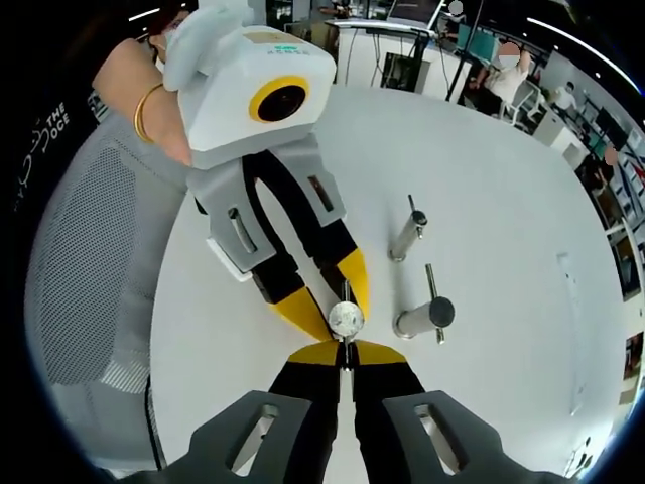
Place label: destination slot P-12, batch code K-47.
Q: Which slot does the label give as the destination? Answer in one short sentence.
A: The destination slot is P-12.
Q: How far back from the spot at column 345, row 343 is point column 379, row 119 along the optical axis, in metres?
A: roughly 0.204 meters
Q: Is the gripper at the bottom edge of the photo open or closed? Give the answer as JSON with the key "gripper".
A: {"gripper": "closed"}
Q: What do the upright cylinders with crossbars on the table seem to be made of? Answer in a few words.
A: Shiny metal, perhaps steel
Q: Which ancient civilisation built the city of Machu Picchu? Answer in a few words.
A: The Inca
Q: depth of point column 270, row 309 relative to point column 252, row 146, how much more
Give it in metres.
A: roughly 0.076 meters
Q: Tell me the distance from the viewpoint to point column 421, row 246. Give it in metres.
A: roughly 0.205 meters
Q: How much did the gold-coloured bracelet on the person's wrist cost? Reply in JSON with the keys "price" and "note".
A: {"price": null, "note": "The price can't be told from the photo."}
